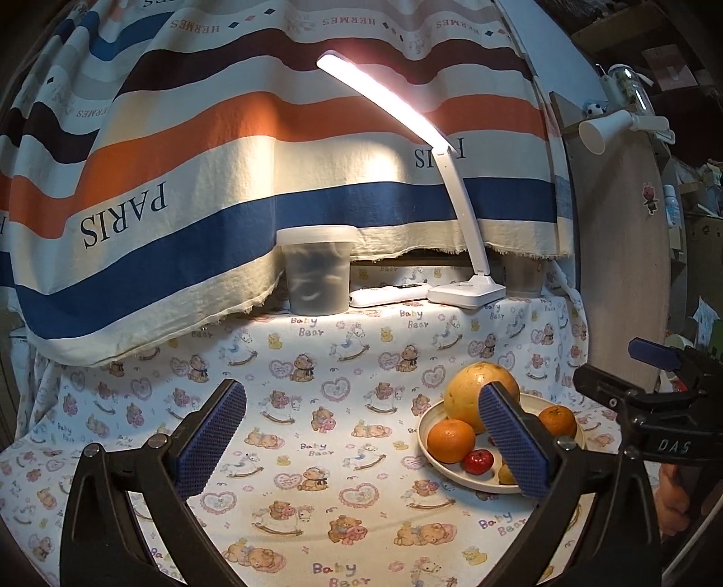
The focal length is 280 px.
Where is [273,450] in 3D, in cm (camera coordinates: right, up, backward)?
(-9.8, -16.9, -27.3)

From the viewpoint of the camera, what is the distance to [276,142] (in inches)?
11.84

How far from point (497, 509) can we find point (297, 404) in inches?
9.92

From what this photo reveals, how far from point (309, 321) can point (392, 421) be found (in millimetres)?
164

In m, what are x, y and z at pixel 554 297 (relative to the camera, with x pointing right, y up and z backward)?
(0.352, 0.007, -0.412)

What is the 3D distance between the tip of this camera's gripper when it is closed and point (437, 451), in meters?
0.167

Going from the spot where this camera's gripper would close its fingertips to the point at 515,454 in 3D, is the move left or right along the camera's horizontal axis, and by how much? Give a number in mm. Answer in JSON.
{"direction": "right", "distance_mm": 51}

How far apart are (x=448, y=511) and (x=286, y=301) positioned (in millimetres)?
303

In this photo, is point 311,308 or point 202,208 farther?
point 311,308

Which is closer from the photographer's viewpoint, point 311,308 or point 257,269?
point 257,269

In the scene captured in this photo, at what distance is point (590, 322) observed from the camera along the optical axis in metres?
0.380

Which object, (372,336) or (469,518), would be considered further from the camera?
(372,336)

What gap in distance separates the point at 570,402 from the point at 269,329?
19.43 inches

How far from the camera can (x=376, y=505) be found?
193mm

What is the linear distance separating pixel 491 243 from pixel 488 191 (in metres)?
0.081

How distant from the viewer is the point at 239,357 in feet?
0.963

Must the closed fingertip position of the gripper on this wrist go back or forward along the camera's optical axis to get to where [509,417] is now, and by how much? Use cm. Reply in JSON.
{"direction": "back", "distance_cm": 5.1}

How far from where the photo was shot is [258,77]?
24.1 centimetres

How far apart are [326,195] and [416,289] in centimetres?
19.1

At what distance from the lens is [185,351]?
11.00 inches

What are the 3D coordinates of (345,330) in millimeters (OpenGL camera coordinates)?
(-16, -33, -320)

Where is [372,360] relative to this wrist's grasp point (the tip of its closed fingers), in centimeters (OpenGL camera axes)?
(1.5, -3.6, -20.1)

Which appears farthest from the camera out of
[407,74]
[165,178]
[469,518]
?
[407,74]

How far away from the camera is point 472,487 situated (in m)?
0.180

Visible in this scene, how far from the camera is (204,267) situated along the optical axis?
0.250 metres

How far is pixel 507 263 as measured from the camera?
1.406 ft

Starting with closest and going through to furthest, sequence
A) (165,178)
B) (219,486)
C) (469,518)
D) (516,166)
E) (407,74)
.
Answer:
(469,518)
(219,486)
(165,178)
(516,166)
(407,74)
